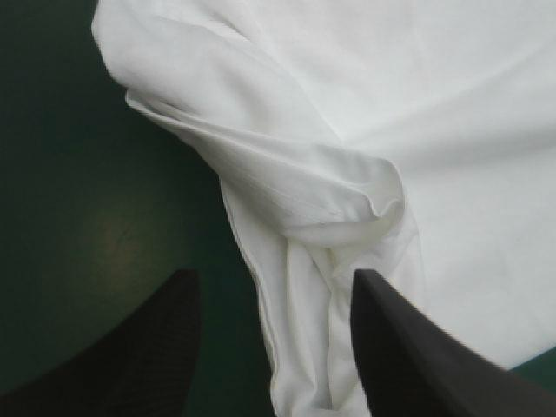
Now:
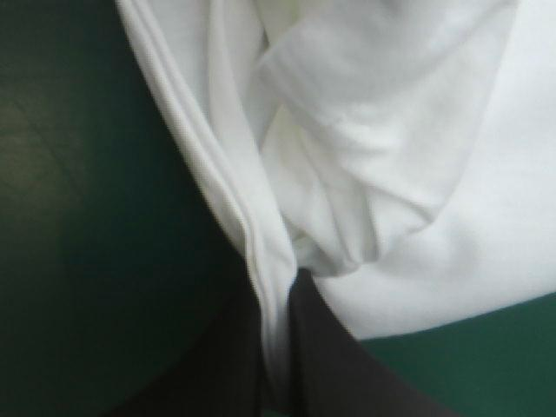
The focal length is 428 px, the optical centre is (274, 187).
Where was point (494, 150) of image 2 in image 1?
[430, 301]
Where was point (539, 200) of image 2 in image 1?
[462, 324]
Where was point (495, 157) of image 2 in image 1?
[432, 304]
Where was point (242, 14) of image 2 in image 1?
[298, 261]
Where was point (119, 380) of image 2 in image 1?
out of view
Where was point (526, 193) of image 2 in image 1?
[454, 321]
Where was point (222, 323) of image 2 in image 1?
on the gripper
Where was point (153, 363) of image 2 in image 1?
out of view
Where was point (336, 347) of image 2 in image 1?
on the gripper
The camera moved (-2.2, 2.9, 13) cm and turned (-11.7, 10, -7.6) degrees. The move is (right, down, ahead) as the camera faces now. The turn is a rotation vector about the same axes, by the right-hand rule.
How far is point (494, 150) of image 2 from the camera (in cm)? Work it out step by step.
Match in image 1: (430, 301)
Lens distortion: small
Corrected for the turn = (430, 301) rotated by (11.7, -10, 7.6) degrees = (336, 221)
Shift in x = 336 − 494 = -158 px
Pixels from centre = 336 − 274 = 62 px
Depth = (focal length × move right − pixels from centre × move ahead) / shift = (428 × (-2.2) − 62 × 13) / (-158) = (-941.6 − 806) / (-158) = -1747.6 / (-158) = 11.1 cm
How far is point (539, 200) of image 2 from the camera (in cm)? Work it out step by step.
Match in image 1: (462, 324)
Lens distortion: small
Corrected for the turn = (462, 324) rotated by (11.7, -10, 7.6) degrees = (360, 244)
Shift in x = 360 − 539 = -179 px
Pixels from centre = 360 − 274 = 86 px
Depth = (focal length × move right − pixels from centre × move ahead) / shift = (428 × (-2.2) − 86 × 13) / (-179) = (-941.6 − 1118) / (-179) = -2059.6 / (-179) = 11.5 cm
